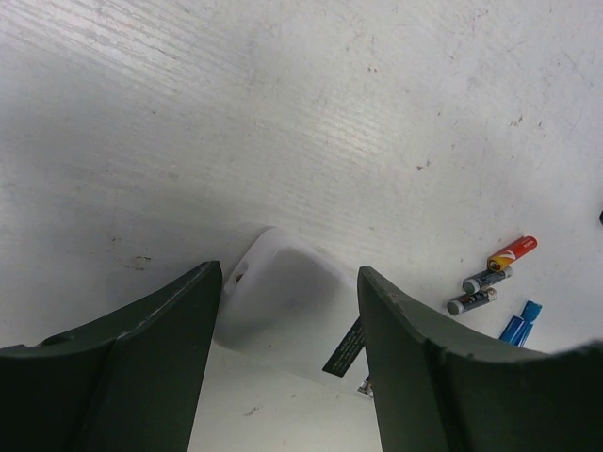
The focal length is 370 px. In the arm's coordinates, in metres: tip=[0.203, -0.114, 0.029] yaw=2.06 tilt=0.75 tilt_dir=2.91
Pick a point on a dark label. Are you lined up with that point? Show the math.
Dark label: at (344, 355)
Going straight down, the gripper lands at: (282, 269)
Offset right in the image ≈ 0.032 m
Offset up in the image ≈ -0.053 m
Image right, in the arm's axes = (cos(yaw), sin(yaw)) = (cos(2.06), sin(2.06)) = (-0.470, 0.883)
Image up, in the arm's axes = (-sin(yaw), cos(yaw)) = (-0.883, -0.470)
Move = offset right · image right + offset up · image up = 0.032 · (-0.470, 0.883) + (-0.053) · (-0.883, -0.470) = (0.032, 0.053) m
Goal = tip + move = (0.203, -0.114) + (0.032, 0.053) = (0.235, -0.061) m
Distance to move = √(0.032² + 0.053²) = 0.062 m
Lined up (within 0.02 m)? 0.062 ≥ 0.02, so no
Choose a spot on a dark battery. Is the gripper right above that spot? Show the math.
Dark battery: at (459, 305)
Going straight down, the gripper lands at: (282, 269)
Offset right in the image ≈ 0.135 m
Offset up in the image ≈ -0.062 m
Image right, in the arm's axes = (cos(yaw), sin(yaw)) = (cos(2.06), sin(2.06)) = (-0.470, 0.883)
Image up, in the arm's axes = (-sin(yaw), cos(yaw)) = (-0.883, -0.470)
Move = offset right · image right + offset up · image up = 0.135 · (-0.470, 0.883) + (-0.062) · (-0.883, -0.470) = (-0.009, 0.148) m
Goal = tip + move = (0.203, -0.114) + (-0.009, 0.148) = (0.194, 0.034) m
Distance to move = √((-0.009)² + 0.148²) = 0.148 m
Lined up (within 0.02 m)? 0.148 ≥ 0.02, so no
